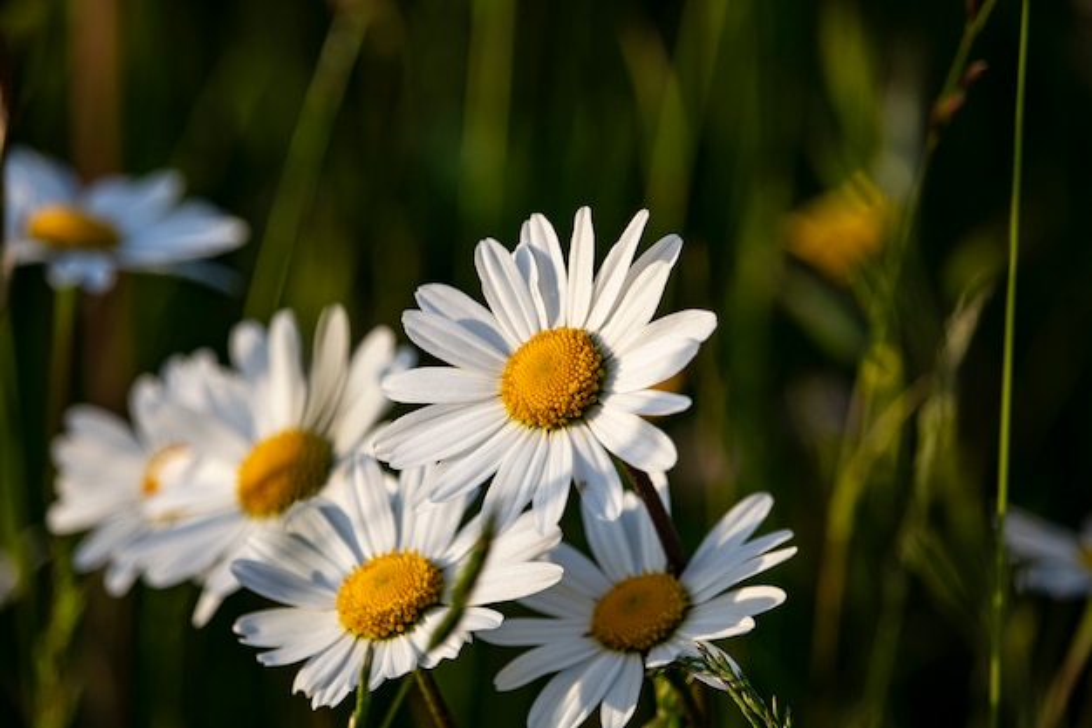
Is the breadth of the blurred yellow flower at pixel (839, 227) smaller than 40 mm? Yes or no?
Yes.
Tell me if the yellow pollen disc at pixel (388, 594) would slide into a 30 mm opening without touching the sides. Yes or no?
Yes.
From this photo, how wide is the daisy flower at pixel (545, 372)?
49 mm.
will need to grip the flower stem at pixel (658, 517), how wide is it
2 mm.
Roughly how far is the green stem at pixel (60, 357) from the yellow pollen disc at pixel (388, 594) in the actual scene?
170 mm.
